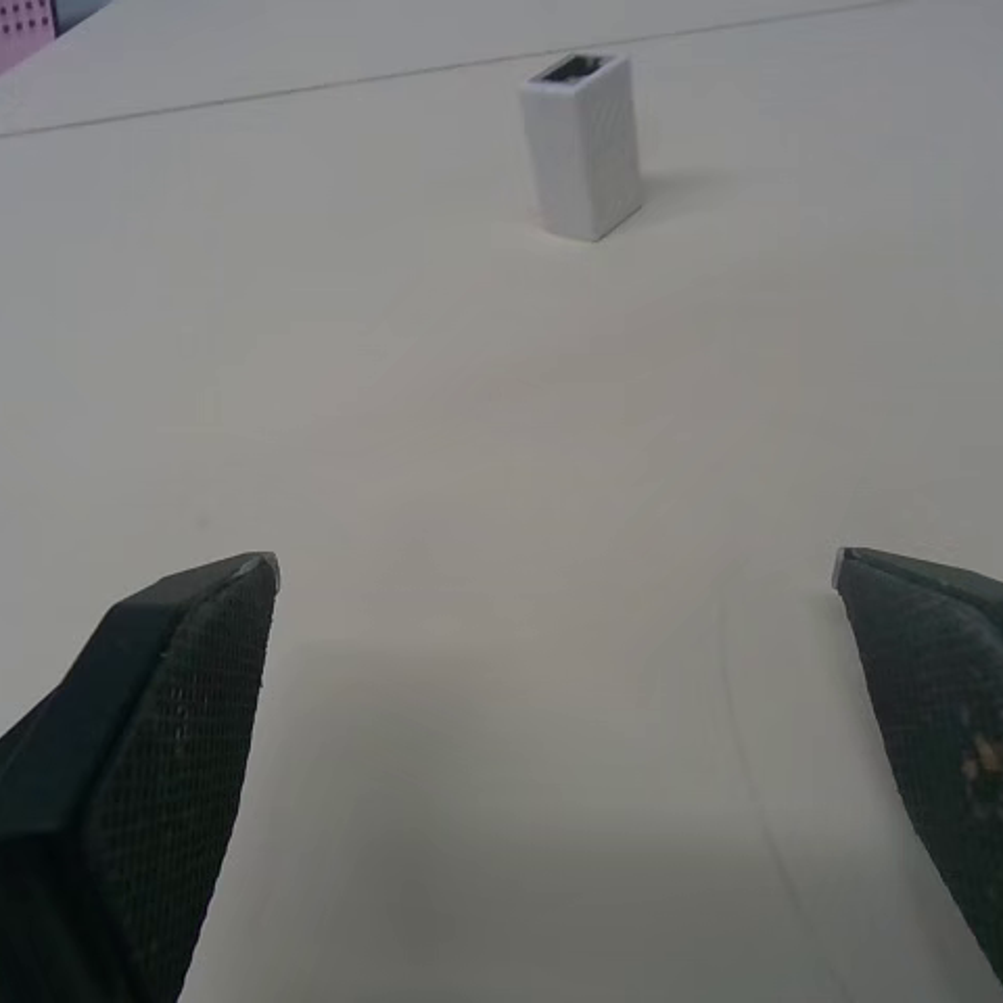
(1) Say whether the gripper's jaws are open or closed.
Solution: The gripper's jaws are open.
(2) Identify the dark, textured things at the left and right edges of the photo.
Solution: The gripper's fingers
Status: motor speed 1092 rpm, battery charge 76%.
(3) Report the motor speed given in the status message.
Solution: The motor speed is 1092 rpm.
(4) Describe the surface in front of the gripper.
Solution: A plain, off-white flat surface
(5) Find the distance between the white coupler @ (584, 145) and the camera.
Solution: Approx. 0.191 m
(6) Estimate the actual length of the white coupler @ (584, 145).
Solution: Approx. 0.046 m
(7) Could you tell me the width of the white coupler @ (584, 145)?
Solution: Approx. 0.026 m
